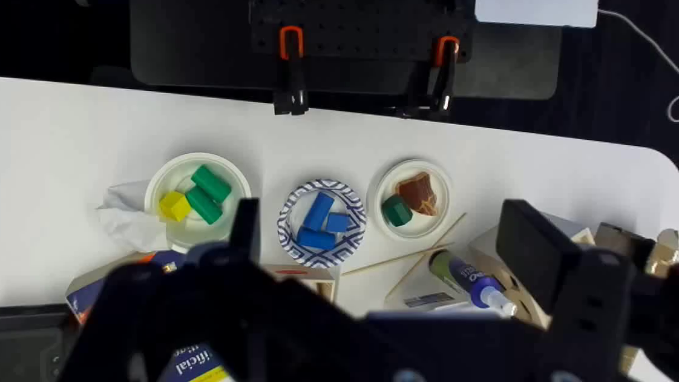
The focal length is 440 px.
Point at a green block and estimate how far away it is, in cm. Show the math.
Pixel: (397, 213)
Edges: (387, 199), (404, 223)
Size in the image = √((404 − 387)² + (223 − 199)²) = 29 px
Physical size ≈ 5.1 cm
Depth = focal length × physical size ÷ size in the image = 440 × 5.1 ÷ 29 = 77.4 cm
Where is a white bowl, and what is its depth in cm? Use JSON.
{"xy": [187, 232], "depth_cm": 69.6}
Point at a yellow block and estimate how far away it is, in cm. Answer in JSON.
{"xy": [174, 205], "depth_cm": 66.9}
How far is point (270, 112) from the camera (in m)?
0.722
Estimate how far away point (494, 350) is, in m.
0.086
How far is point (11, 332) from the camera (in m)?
0.596
